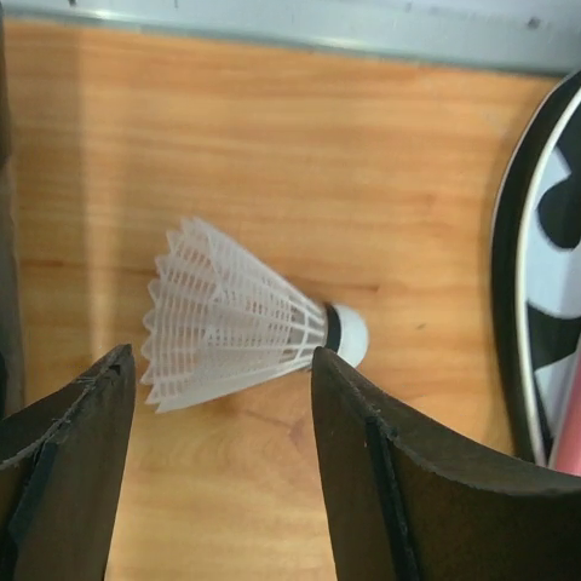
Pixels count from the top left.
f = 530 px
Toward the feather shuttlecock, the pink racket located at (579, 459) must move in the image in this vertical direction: up.
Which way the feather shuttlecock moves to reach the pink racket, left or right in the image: right.
